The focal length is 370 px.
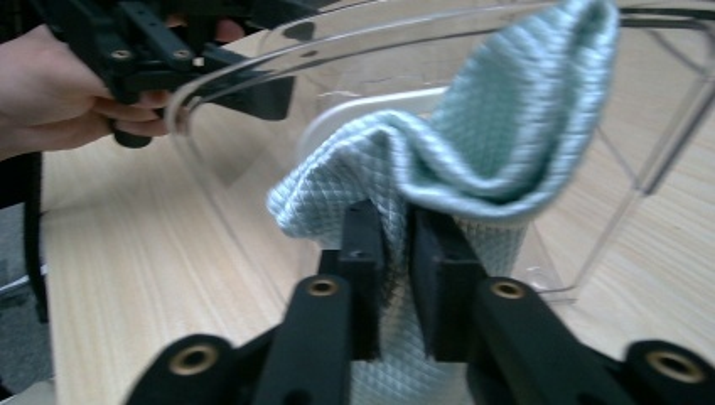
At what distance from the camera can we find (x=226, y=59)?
0.163m

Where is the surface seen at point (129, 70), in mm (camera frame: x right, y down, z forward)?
(-96, -56, 153)

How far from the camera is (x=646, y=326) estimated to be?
0.574 ft

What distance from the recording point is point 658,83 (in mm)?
307

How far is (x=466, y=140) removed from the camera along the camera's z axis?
3.43 inches

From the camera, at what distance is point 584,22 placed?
3.13 inches

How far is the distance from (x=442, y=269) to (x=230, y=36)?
8.40 inches

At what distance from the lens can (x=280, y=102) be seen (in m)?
0.169

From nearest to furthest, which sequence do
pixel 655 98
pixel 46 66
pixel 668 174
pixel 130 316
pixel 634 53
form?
1. pixel 46 66
2. pixel 130 316
3. pixel 668 174
4. pixel 655 98
5. pixel 634 53

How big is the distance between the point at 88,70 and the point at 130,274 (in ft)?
0.420

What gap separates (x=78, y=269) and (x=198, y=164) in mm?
114

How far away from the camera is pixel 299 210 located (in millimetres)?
98

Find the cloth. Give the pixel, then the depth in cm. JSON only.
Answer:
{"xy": [488, 144], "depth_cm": 8.4}

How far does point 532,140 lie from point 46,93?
0.228 m

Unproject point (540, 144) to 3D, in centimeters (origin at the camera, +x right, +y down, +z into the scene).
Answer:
(3.9, -1.2, 7.7)

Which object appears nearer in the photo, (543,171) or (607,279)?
(543,171)

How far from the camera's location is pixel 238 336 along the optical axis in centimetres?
19.8

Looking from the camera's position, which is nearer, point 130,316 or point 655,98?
point 130,316
